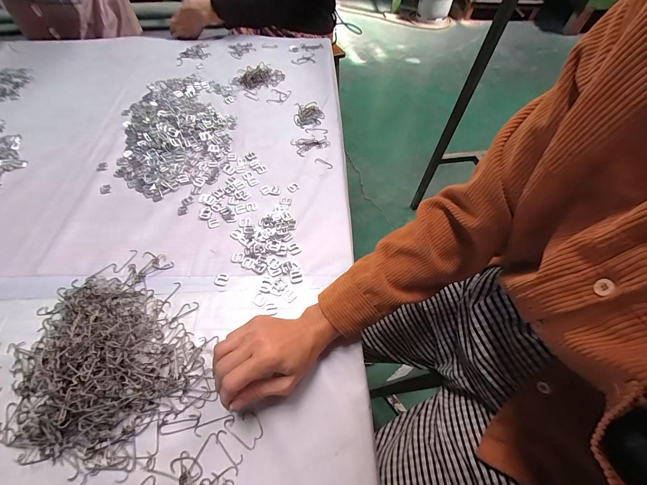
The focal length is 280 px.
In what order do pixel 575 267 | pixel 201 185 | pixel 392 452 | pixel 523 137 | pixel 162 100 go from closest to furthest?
pixel 575 267 → pixel 523 137 → pixel 392 452 → pixel 201 185 → pixel 162 100

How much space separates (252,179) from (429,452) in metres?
0.498

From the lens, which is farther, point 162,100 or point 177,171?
point 162,100

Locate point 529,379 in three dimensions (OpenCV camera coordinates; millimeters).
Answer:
(231, 154, 314)

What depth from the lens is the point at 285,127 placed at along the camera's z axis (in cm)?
58.7

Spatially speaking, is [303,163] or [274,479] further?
[303,163]

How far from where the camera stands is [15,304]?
0.377 metres

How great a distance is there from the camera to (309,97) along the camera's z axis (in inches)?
25.49

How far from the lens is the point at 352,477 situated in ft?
0.930

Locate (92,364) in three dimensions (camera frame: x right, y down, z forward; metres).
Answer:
(-0.265, 0.139, 0.319)

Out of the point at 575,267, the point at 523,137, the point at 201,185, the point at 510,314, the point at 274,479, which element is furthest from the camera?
the point at 201,185

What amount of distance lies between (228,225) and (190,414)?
26.0cm

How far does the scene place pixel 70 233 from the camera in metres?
0.431

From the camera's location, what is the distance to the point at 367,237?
139.7cm

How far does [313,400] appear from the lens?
0.317 m

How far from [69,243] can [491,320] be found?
23.95 inches

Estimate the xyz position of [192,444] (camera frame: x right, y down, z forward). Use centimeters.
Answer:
(-13.8, 21.4, 29.5)

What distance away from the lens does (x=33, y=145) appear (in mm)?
551

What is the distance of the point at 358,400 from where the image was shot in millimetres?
316

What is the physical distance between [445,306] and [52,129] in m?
0.835

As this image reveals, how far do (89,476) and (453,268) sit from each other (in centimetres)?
44.0

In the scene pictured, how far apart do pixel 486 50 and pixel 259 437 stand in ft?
3.799

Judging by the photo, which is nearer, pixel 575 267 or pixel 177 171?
pixel 575 267
